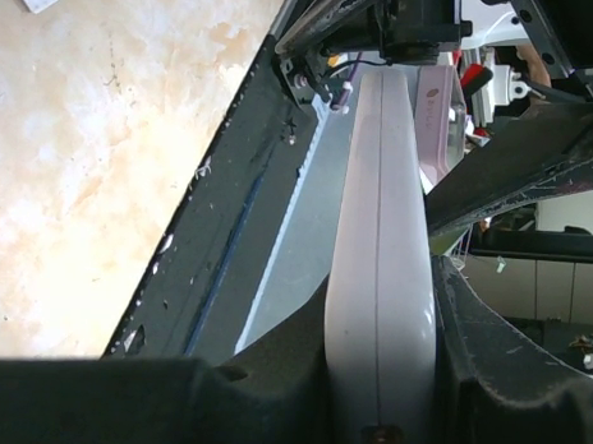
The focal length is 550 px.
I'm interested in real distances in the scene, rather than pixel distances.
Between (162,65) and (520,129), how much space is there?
9.44 inches

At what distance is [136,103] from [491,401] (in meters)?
0.319

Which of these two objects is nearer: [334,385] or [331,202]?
[334,385]

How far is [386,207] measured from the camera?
0.103 meters

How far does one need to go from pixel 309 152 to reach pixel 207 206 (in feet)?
0.545

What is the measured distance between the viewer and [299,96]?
515 millimetres

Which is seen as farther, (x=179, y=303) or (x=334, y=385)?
(x=179, y=303)

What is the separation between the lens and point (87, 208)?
0.318 meters

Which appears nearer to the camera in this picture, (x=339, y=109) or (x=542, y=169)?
(x=542, y=169)

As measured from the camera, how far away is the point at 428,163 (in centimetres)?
87.9

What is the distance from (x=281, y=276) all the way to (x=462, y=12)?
0.955 feet

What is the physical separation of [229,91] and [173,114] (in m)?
0.069

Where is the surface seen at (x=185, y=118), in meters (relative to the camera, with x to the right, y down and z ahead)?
(-0.072, -0.070, 0.384)

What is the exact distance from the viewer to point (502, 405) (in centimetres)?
5.5

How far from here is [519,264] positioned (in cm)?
402.3

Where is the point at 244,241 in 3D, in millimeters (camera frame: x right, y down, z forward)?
(-39, 15, 453)

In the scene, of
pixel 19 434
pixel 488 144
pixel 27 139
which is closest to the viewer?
pixel 19 434

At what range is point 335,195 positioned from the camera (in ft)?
2.013

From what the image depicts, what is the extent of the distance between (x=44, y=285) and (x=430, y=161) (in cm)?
68.4

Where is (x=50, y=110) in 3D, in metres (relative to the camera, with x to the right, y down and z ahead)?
(-0.118, -0.055, 0.292)

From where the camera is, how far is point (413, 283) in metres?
0.085

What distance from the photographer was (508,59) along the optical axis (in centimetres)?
146.1

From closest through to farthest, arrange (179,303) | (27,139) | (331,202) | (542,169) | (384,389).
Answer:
(384,389)
(542,169)
(27,139)
(179,303)
(331,202)
